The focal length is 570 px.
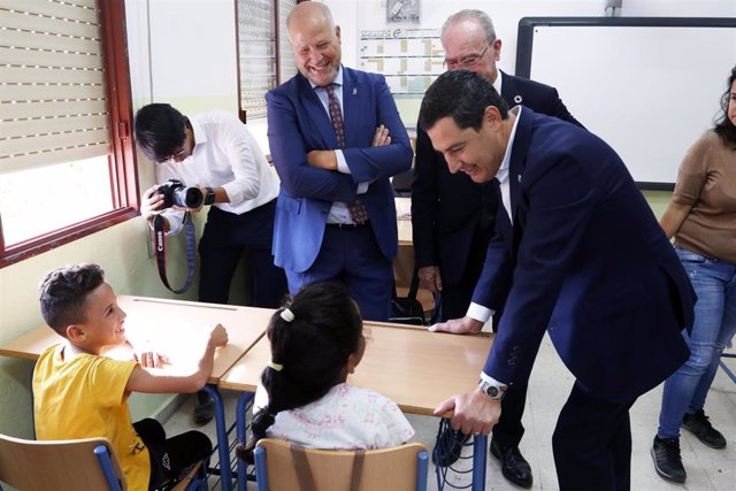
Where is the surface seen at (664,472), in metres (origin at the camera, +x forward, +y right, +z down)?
(2.24, 1.16, 0.89)

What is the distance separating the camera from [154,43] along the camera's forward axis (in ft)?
7.97

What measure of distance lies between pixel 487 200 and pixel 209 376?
1.12 metres

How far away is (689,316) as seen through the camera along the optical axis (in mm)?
1359

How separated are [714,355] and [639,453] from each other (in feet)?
1.70

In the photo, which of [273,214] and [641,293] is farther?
[273,214]

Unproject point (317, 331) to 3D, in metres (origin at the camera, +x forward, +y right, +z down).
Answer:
(1.21, -0.11, 0.18)

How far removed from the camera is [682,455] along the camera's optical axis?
2383 mm

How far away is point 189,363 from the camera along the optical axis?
1595 millimetres

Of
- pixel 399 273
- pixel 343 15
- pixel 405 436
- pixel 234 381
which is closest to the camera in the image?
pixel 405 436

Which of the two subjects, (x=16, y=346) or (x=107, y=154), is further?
(x=107, y=154)

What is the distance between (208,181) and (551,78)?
2920 mm

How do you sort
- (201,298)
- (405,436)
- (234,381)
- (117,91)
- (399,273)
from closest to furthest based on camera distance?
(405,436) < (234,381) < (117,91) < (201,298) < (399,273)

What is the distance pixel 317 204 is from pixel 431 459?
1.20m

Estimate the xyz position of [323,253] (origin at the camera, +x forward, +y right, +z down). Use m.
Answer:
(2.02, -0.16, 0.03)

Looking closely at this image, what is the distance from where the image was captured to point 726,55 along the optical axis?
4055 millimetres

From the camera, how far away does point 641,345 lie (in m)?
1.32

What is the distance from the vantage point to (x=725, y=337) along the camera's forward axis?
2256 millimetres

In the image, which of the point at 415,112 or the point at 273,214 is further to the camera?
the point at 415,112

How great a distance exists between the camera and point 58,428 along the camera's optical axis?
4.52 feet

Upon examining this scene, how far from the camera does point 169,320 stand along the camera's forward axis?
1.94 m

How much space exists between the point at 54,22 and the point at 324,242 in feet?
3.92

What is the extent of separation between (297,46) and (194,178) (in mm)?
897
